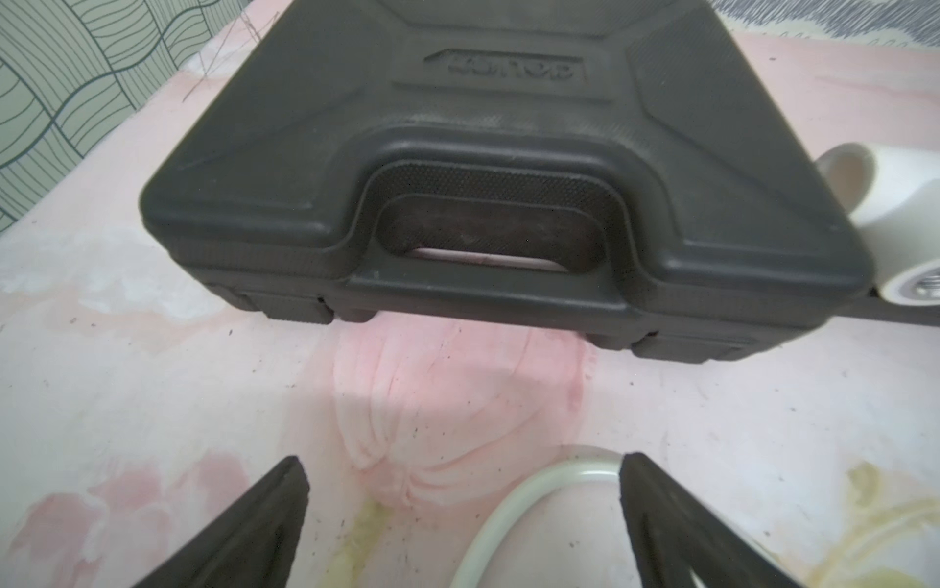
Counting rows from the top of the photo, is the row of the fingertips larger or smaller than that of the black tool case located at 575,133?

larger

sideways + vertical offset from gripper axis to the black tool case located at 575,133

39 mm right and 81 mm up

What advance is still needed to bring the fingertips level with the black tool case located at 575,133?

63 mm

